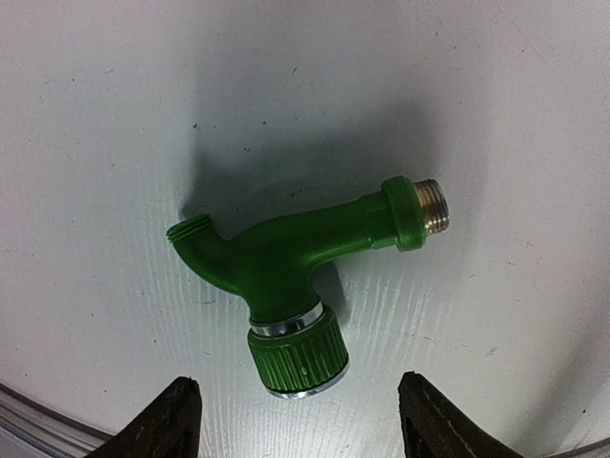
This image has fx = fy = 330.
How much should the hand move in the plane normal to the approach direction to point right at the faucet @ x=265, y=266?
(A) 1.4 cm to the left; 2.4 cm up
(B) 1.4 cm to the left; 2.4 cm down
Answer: A
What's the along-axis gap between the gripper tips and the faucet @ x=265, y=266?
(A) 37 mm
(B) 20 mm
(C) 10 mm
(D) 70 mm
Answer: A
